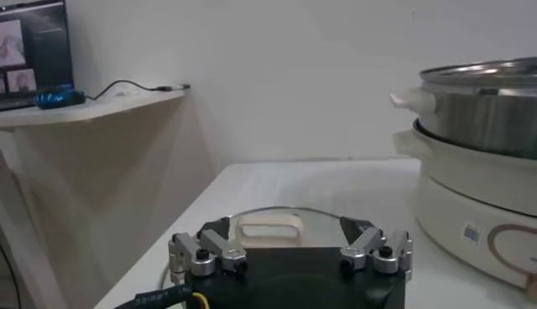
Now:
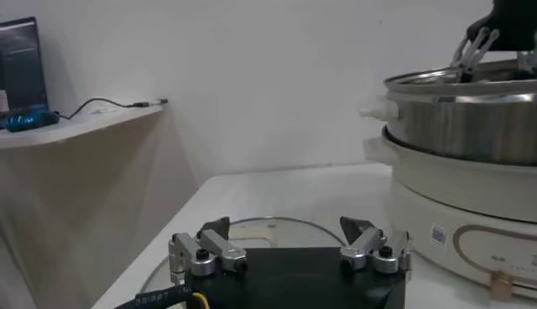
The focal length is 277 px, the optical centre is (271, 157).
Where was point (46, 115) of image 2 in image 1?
[75, 94]
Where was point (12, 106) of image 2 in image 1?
[39, 85]
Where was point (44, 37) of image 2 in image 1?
[72, 18]
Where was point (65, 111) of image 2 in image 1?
[90, 92]
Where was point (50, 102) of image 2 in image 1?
[76, 82]
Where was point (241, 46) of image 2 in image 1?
[266, 33]
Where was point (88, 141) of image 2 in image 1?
[110, 123]
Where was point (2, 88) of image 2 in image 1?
[30, 67]
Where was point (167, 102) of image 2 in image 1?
[189, 87]
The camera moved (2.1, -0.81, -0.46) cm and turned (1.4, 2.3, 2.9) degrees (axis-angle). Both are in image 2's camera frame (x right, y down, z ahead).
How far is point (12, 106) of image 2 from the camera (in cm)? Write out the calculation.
Match in image 1: (39, 85)
Lens distortion: small
Corrected for the turn = (39, 85) rotated by (-1.4, -2.3, -2.9) degrees = (17, 102)
Parallax in x = 17 - 12 = 5 px, too small to triangulate
Depth by eye ~ 69.4 cm
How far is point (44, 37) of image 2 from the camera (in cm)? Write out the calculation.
Match in image 1: (72, 18)
Lens distortion: small
Corrected for the turn = (72, 18) rotated by (-1.4, -2.3, -2.9) degrees = (50, 33)
Parallax in x = 50 - 44 = 6 px, too small to triangulate
Depth by eye ~ 70.1 cm
